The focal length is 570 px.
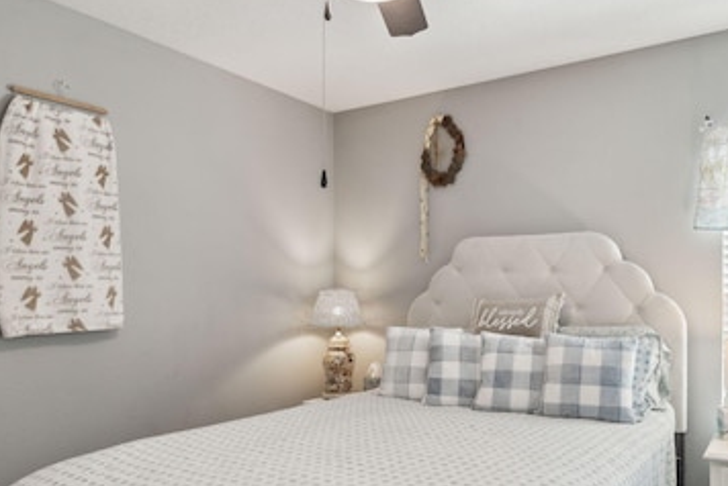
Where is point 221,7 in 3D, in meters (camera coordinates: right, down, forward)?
(-0.59, -1.04, 2.88)

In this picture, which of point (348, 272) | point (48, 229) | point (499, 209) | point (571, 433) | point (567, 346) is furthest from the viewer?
point (348, 272)

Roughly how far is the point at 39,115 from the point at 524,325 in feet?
7.75

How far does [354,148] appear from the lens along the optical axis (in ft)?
13.6

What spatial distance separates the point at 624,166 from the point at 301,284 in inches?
87.0

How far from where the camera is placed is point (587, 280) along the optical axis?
2.80m

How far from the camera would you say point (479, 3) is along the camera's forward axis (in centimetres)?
258

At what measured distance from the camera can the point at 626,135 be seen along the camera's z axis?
2.86m

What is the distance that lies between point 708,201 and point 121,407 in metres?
3.04

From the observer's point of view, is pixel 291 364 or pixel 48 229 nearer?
pixel 48 229

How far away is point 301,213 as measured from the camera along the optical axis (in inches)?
158

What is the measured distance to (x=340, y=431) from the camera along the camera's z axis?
2.15 meters

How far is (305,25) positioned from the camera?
2986 millimetres

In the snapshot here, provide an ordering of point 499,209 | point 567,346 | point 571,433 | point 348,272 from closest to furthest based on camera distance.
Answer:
point 571,433 < point 567,346 < point 499,209 < point 348,272

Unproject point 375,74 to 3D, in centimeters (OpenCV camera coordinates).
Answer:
(11, -97, 351)

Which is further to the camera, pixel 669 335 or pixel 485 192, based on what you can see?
pixel 485 192

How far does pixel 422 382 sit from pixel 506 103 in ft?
5.68

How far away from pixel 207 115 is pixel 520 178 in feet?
5.92

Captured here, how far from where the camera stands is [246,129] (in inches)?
147

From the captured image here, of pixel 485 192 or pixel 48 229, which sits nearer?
pixel 48 229

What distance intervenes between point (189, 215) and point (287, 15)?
120 cm

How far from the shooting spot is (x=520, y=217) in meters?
3.25

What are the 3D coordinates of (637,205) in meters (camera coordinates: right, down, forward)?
(1.44, -0.20, 2.79)
